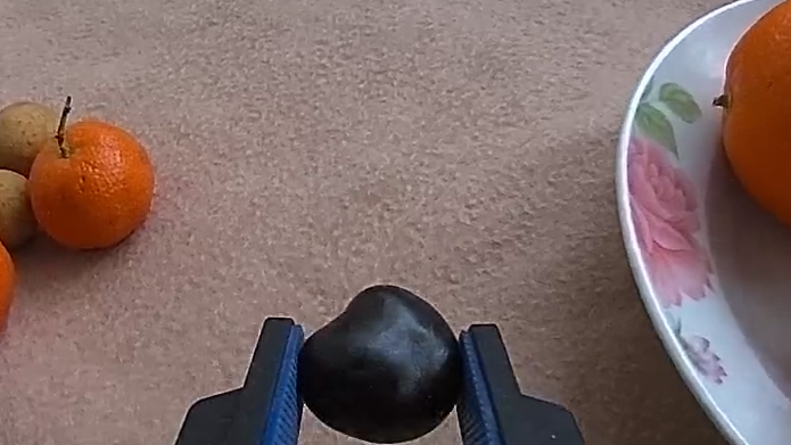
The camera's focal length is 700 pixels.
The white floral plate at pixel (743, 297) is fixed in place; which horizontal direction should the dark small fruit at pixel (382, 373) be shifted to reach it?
right
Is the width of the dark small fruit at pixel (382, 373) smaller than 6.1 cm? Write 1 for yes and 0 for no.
1
